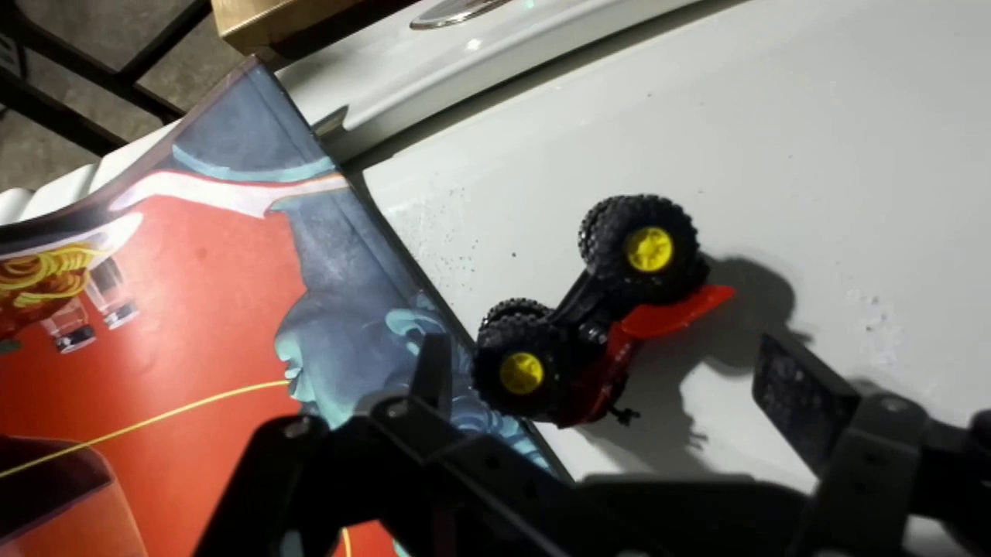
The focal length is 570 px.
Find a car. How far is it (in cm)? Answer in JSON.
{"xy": [595, 329], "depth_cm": 17.3}
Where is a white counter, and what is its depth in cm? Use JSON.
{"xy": [851, 178], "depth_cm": 20.0}
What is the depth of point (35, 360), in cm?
23.1
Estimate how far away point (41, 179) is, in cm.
152.6
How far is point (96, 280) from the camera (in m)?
0.25
